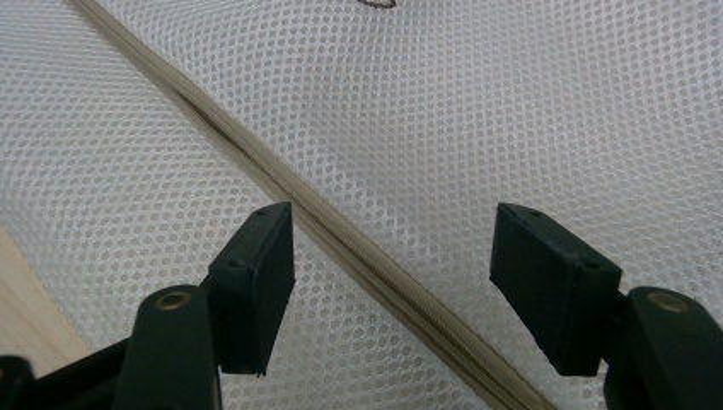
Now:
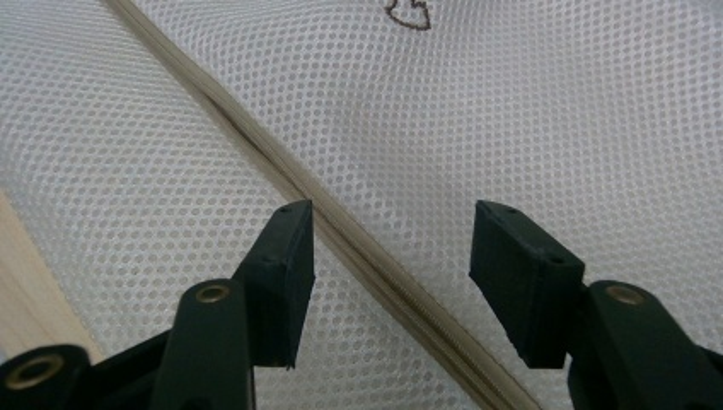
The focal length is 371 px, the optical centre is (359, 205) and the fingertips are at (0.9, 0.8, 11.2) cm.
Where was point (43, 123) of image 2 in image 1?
[16, 129]
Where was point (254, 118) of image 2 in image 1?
[224, 109]
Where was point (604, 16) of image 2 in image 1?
out of view
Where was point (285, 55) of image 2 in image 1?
[249, 44]
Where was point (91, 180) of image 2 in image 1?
[66, 181]
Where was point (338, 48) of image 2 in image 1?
[302, 33]
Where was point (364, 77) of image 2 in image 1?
[330, 60]
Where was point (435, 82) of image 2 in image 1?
[405, 61]
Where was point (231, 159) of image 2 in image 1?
[203, 152]
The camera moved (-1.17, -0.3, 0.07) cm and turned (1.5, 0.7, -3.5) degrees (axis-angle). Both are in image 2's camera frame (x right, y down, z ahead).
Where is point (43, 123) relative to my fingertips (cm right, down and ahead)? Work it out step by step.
In image 1: (16, 129)
Lens distortion: small
Without the rotation = (16, 129) rotated by (-1.5, -0.7, 3.5) degrees = (15, 117)
Parallax in x = 15 - 43 = -28 px
Pixels from centre = 15 - 359 = -344 px
Depth = (focal length × move right - pixels from centre × move ahead) / parallax = (371 × (-1.17) - (-344) × 0.07) / (-28) = (-434.07 - (-24.08)) / (-28) = -409.99 / (-28) = 14.6 cm
Right of the camera ≈ -12.6 cm
Down from the camera ≈ -3.3 cm
Offset = (right, down, depth) - fingertips = (-12.6, -3.3, 14.6) - (0.9, 0.8, 11.2) = (-13.5, -4.1, 3.4) cm
Between the fingers? no
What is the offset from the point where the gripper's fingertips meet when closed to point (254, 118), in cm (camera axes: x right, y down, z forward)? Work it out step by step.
In image 1: (224, 109)
Lens distortion: small
Without the rotation = (224, 109) rotated by (-1.5, -0.7, 3.5) degrees = (226, 111)
Parallax in x = 226 - 254 = -28 px
Pixels from centre = 226 - 359 = -133 px
Depth = (focal length × move right - pixels from centre × move ahead) / parallax = (371 × (-1.17) - (-133) × 0.07) / (-28) = (-434.07 - (-9.31)) / (-28) = -424.76 / (-28) = 15.2 cm
Right of the camera = (x - centre x) × depth / focal length = (254 - 359) × 15.2 / 371 = -4.3 cm
Down from the camera = (y - centre y) × depth / focal length = (118 - 205) × 15.2 / 371 = -3.6 cm
Offset = (right, down, depth) - fingertips = (-4.3, -3.6, 15.2) - (0.9, 0.8, 11.2) = (-5.2, -4.4, 4.0) cm
Between the fingers? no
